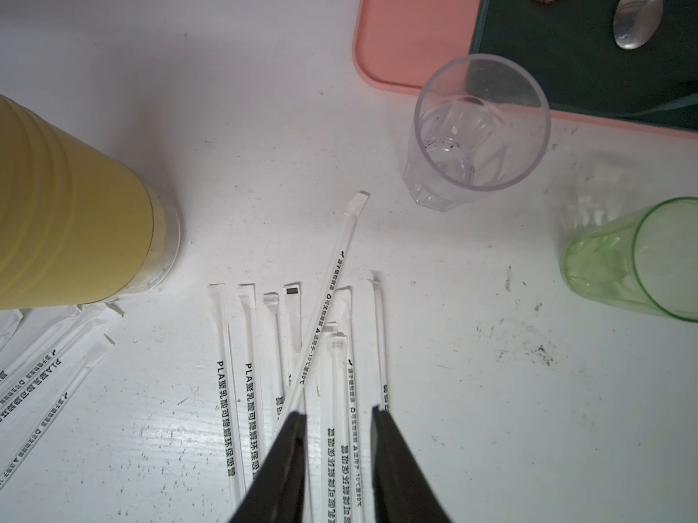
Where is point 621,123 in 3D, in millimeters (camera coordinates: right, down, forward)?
(246, -117, 276)

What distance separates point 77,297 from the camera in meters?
0.19

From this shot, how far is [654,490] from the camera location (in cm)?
25.7

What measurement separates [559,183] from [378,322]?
203 mm

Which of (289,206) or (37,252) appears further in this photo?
(289,206)

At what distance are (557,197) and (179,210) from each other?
349mm

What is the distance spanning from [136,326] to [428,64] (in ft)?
1.17

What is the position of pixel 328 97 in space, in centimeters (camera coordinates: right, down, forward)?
(-2.0, -14.7, 28.0)

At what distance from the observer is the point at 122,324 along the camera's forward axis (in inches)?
10.27

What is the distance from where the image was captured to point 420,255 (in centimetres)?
27.0

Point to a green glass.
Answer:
[658,262]

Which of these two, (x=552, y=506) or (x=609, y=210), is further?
(x=609, y=210)

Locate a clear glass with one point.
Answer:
[482, 127]

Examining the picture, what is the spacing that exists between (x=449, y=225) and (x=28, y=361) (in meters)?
0.40

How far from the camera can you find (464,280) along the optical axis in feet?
0.88

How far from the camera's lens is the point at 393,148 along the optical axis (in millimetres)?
277

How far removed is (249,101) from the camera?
0.916 ft

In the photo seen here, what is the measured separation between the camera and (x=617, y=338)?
0.27 m
